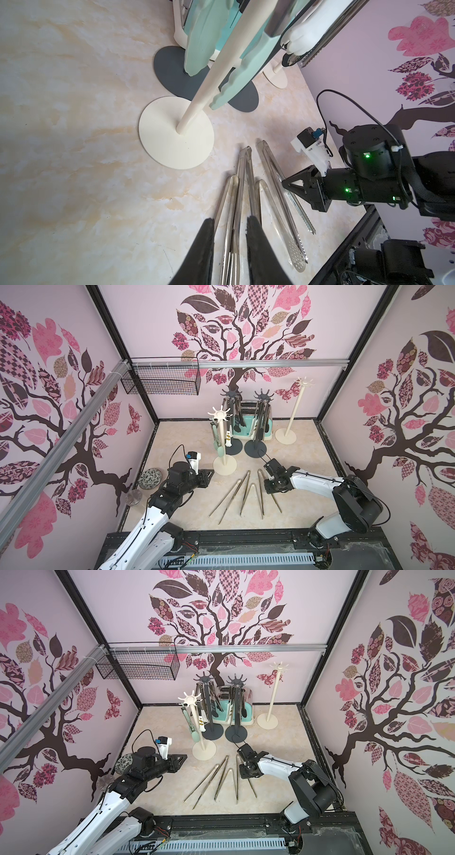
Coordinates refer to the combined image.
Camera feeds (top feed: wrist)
Operator: Say how far the tool tip is from the cream utensil rack at (177, 133). (Unit: cm) Reply in plain English.
Robot: About 22.7 cm.
